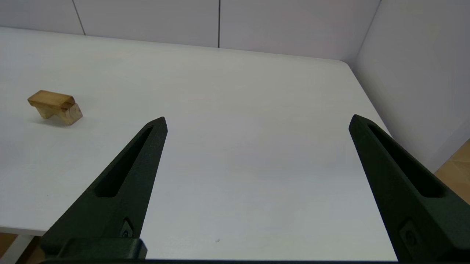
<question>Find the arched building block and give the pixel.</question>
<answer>x=70, y=113</answer>
